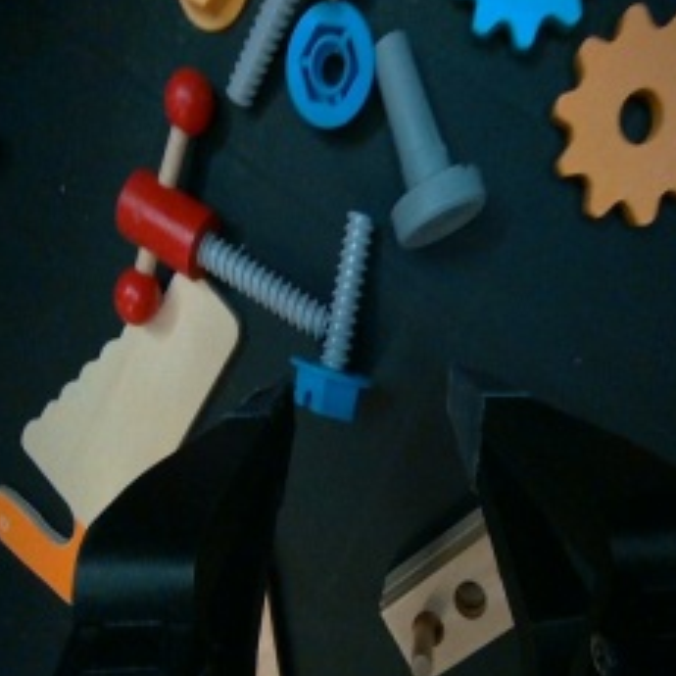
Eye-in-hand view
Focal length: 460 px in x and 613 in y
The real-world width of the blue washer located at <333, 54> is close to 3.4cm.
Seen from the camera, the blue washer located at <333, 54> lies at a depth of 17.6cm.
